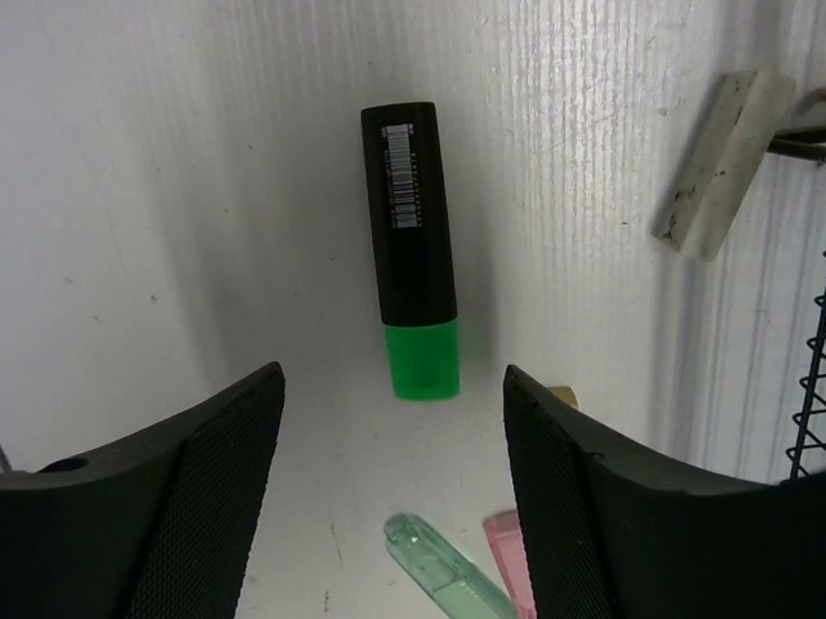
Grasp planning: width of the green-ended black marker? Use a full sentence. From the image, the width of the green-ended black marker is estimated at 0.026 m.
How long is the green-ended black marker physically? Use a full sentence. Taking its longest dimension, the green-ended black marker measures about 0.103 m.
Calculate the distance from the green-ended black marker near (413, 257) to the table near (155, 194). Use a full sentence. Going straight from the green-ended black marker to the table covers 0.099 m.
